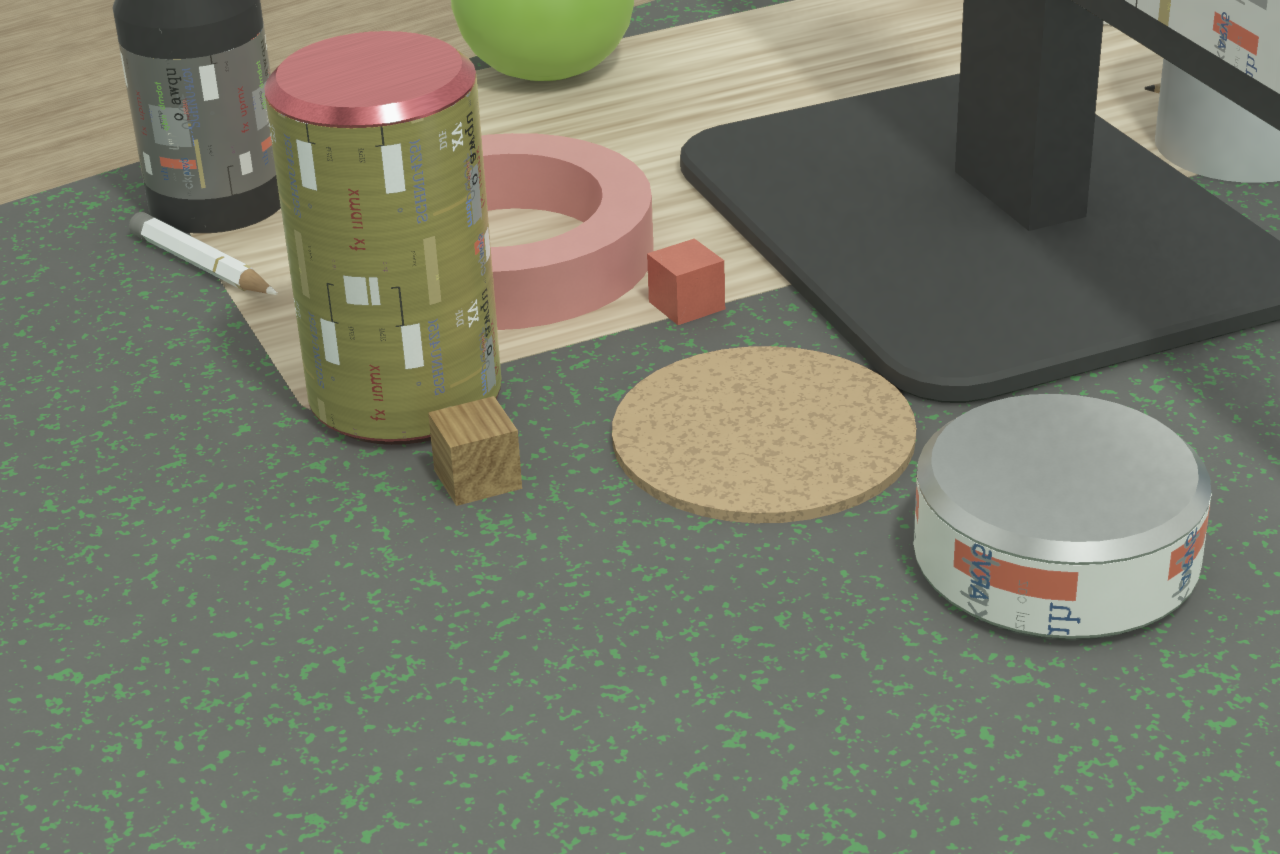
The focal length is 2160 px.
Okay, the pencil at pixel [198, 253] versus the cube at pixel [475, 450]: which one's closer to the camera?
The cube.

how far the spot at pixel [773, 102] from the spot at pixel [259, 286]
10.0 inches.

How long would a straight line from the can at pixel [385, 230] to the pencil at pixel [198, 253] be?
6.8 inches.

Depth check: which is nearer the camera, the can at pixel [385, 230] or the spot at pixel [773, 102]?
The can at pixel [385, 230].

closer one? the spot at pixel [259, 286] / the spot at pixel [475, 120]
The spot at pixel [475, 120].

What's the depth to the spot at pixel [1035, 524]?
23.9 inches.

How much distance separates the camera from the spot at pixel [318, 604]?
25.4 inches.

